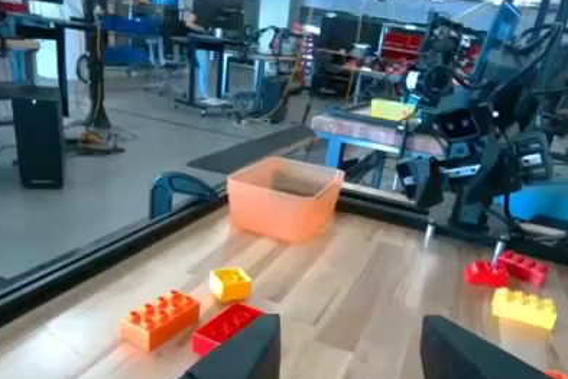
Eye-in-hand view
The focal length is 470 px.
I'm aiming for the orange-red block at (151, 324): left or right from here?
left
Approach-axis distance from fingertips to the orange-red block at (151, 324), please. Give it in centimeters.
approx. 24.3 cm
